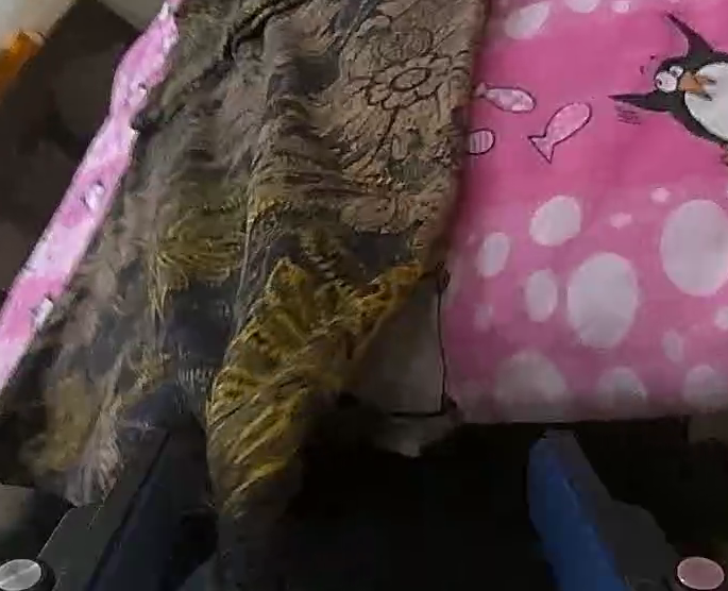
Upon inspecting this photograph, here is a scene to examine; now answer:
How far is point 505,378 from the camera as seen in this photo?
15.1 centimetres

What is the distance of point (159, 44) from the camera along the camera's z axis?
0.721 m

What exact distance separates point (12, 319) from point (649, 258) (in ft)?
2.053

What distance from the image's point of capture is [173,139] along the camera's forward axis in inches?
18.93

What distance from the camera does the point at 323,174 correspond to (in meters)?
0.213

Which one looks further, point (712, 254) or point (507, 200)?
point (507, 200)

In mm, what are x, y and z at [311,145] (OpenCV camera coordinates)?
(-18, -53, 229)

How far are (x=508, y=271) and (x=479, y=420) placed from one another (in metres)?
0.037

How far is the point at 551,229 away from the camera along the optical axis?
155 millimetres

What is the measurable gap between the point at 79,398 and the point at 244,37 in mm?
262

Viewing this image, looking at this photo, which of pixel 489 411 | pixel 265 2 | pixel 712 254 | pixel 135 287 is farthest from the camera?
pixel 265 2

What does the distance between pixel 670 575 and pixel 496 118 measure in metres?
0.144

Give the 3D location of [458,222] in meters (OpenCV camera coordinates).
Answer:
(0.026, -0.020, 0.176)

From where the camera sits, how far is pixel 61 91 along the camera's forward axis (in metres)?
2.023

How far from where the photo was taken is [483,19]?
21.6 centimetres

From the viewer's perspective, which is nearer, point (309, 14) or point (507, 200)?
point (507, 200)

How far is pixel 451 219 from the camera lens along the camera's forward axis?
6.99 inches

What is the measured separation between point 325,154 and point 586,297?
0.377 ft

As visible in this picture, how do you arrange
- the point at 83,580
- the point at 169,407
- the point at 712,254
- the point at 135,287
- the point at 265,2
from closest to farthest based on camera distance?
the point at 83,580 → the point at 712,254 → the point at 169,407 → the point at 135,287 → the point at 265,2

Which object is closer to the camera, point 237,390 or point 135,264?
point 237,390

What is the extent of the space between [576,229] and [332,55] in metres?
0.188

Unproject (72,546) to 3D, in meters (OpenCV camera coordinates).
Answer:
(-0.041, 0.036, 0.082)

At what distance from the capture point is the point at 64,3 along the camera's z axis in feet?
6.649
